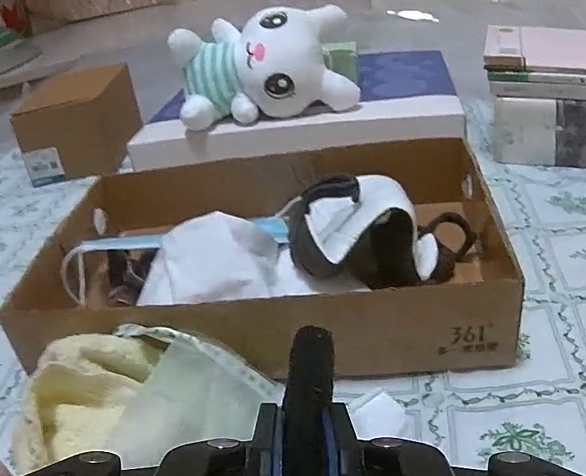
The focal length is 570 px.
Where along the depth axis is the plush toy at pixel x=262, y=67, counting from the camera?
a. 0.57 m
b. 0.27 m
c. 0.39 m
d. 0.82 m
a. 0.57 m
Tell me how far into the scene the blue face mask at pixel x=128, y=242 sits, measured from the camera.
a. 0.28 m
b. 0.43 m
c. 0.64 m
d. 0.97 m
b. 0.43 m
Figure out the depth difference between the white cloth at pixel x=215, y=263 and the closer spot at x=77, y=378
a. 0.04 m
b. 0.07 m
b. 0.07 m
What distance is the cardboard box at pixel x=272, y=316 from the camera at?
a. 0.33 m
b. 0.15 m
a. 0.33 m
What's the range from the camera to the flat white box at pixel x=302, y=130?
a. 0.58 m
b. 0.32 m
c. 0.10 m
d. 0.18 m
a. 0.58 m
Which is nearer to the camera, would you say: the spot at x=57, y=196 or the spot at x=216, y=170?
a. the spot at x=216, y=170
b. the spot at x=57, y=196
a. the spot at x=216, y=170
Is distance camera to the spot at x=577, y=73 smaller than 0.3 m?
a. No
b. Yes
a. No
